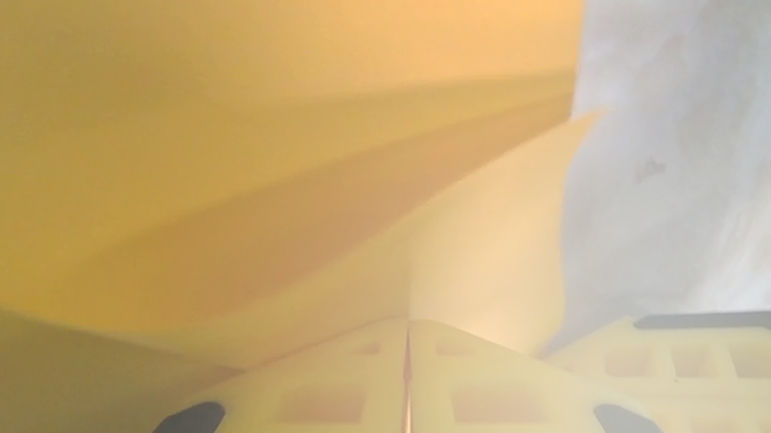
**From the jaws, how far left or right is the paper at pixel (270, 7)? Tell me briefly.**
1.6 centimetres to the left to line up with the paper at pixel (270, 7).

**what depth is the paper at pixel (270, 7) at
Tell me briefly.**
The camera is 6.3 centimetres from the paper at pixel (270, 7).

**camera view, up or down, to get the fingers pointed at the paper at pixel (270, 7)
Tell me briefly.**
It has to go up to point at the paper at pixel (270, 7).

